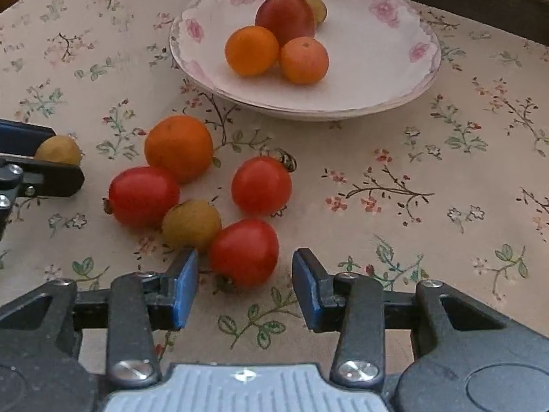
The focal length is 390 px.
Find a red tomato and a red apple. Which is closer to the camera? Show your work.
Red tomato: at (245, 250), depth ≈ 15.2 cm
Red apple: at (285, 12), depth ≈ 24.1 cm
Comparison: 15.2 < 24.1
Closer: red tomato
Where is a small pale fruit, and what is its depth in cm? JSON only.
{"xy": [59, 150], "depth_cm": 19.0}
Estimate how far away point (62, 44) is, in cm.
30.1
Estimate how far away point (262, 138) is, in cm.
22.4
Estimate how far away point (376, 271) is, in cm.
16.8
